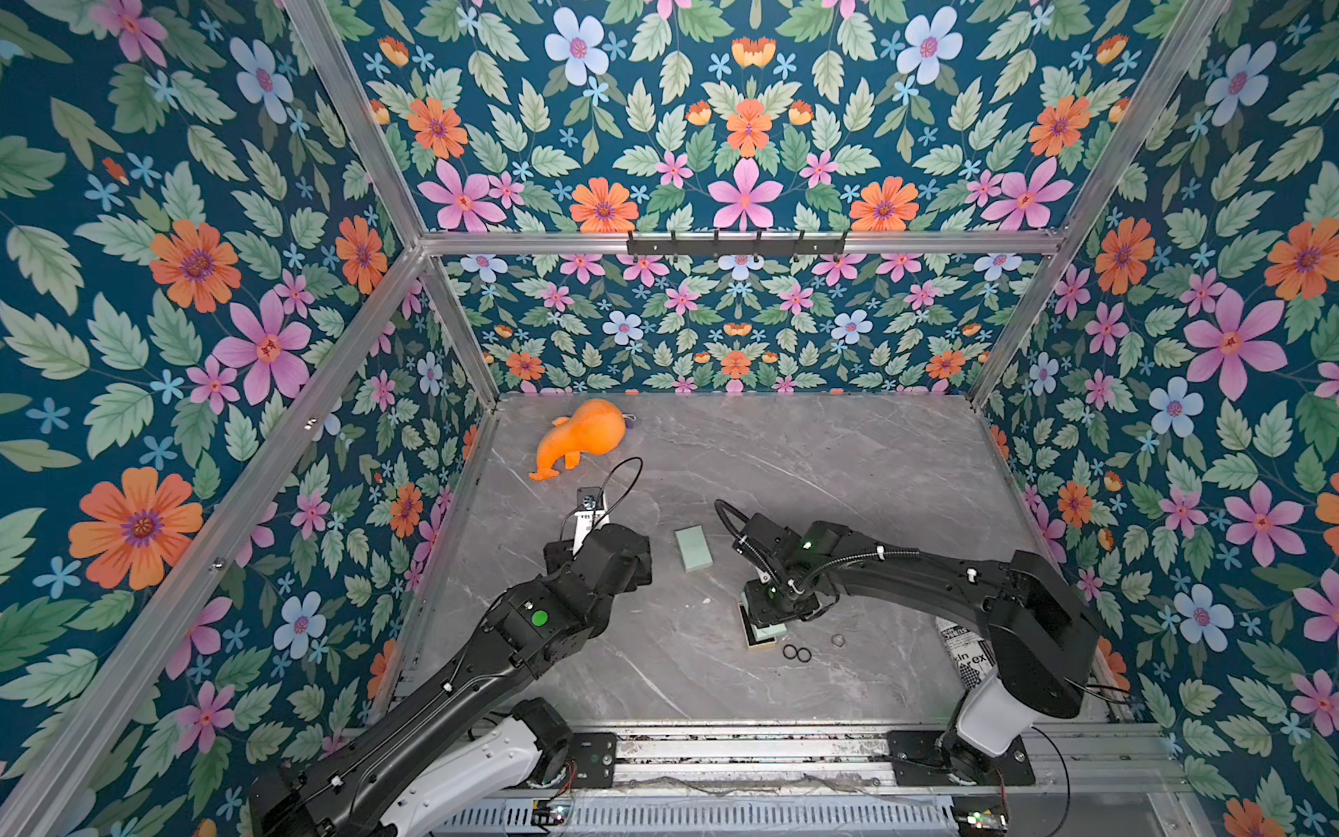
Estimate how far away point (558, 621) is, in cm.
50.8
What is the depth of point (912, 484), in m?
1.069
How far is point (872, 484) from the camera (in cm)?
107.3
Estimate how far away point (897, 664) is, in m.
0.848
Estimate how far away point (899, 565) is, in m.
0.542
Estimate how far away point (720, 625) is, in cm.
88.4
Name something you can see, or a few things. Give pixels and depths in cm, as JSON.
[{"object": "aluminium base rail", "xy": [770, 757], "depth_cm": 76.6}]
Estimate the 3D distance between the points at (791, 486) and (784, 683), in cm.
38.9
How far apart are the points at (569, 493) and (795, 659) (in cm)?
54.6
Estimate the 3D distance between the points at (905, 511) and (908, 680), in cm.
32.2
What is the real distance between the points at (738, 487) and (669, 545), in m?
0.193
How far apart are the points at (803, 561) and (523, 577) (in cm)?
57.4
